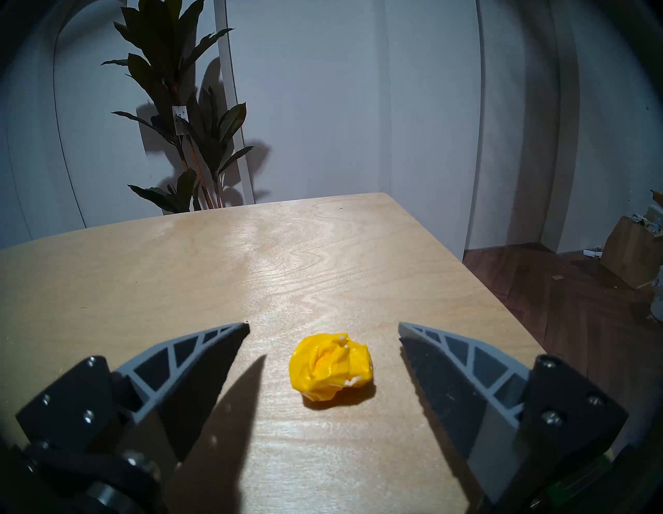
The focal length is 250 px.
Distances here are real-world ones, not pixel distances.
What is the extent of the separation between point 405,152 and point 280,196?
76.6cm

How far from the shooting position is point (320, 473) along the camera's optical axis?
8.0 centimetres

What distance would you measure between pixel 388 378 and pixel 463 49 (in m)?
1.581

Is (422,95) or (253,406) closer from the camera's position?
(253,406)

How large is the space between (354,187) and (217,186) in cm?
78.9

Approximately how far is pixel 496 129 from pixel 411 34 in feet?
2.629

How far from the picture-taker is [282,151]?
1433 mm

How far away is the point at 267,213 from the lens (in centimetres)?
35.9

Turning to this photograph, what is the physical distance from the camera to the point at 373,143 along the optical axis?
142.6cm

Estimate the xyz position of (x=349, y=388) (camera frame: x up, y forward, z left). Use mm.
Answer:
(-61, 111, -11)

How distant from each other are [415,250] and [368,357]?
0.139 metres

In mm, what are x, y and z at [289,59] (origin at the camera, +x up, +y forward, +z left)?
(1039, 1218, 193)

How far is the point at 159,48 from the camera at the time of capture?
78.2 centimetres

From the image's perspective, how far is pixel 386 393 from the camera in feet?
0.352

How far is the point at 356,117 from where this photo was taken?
1.363 meters

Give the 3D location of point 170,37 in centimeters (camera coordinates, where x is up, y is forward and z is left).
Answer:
(86.8, 80.0, 61.7)

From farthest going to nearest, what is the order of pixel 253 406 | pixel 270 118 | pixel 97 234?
pixel 270 118 > pixel 97 234 > pixel 253 406

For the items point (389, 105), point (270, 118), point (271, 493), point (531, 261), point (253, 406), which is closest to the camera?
point (271, 493)

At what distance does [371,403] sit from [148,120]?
1.591 meters

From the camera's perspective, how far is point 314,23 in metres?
1.137

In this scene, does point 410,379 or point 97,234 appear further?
point 97,234

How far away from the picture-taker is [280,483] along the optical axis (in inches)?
3.05

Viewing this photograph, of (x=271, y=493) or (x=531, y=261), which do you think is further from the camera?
(x=531, y=261)
